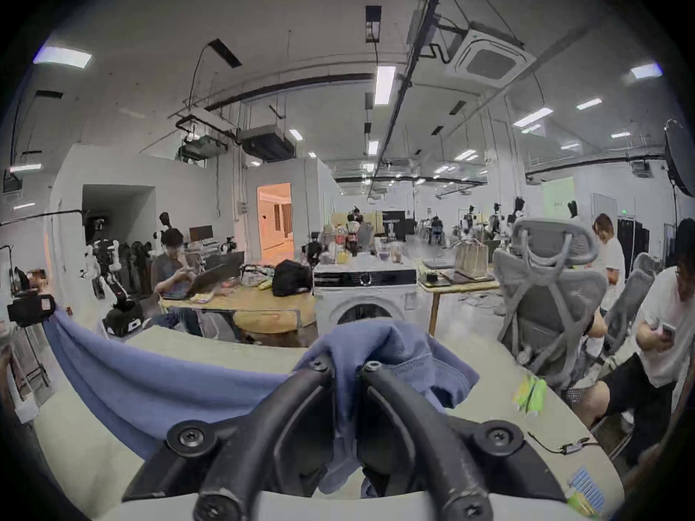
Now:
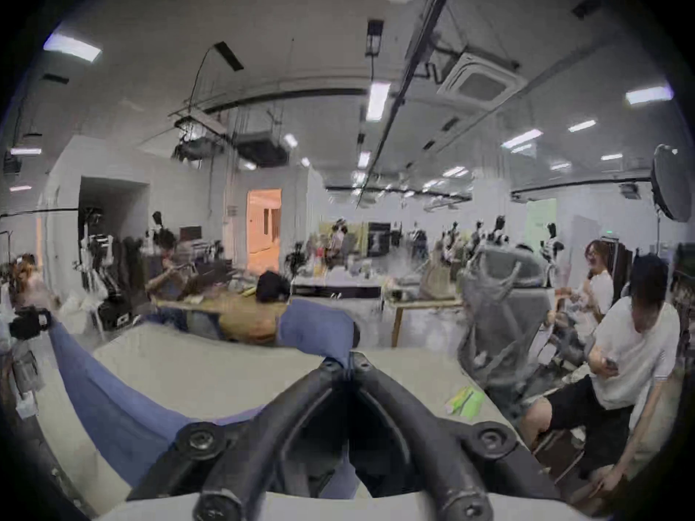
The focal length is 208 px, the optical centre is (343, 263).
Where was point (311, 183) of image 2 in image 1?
[320, 174]
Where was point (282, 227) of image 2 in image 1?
[294, 221]
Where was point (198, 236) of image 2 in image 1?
[208, 235]
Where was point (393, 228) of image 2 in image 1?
[407, 216]
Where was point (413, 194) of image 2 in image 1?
[424, 181]
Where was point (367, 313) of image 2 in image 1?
[401, 300]
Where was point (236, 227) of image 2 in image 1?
[247, 224]
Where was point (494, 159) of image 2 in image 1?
[506, 140]
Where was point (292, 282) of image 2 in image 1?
[314, 270]
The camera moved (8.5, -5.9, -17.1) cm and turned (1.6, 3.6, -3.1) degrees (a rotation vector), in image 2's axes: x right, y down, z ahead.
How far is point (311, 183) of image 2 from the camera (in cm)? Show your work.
Same point in image 1: (320, 174)
Lens distortion: small
With the camera's turn undone = (320, 174) rotated by (-1.6, -3.6, 3.1) degrees = (312, 179)
Shift in y = 179 - 183 = -4 px, too small to triangulate
Estimated depth: about 625.3 cm
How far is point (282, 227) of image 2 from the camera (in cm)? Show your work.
Same point in image 1: (294, 221)
Lens distortion: small
With the camera's turn undone = (294, 221) rotated by (-1.6, -3.6, 3.1) degrees = (283, 223)
Shift in y = 223 - 227 = -4 px, too small to triangulate
Estimated depth: about 607.0 cm
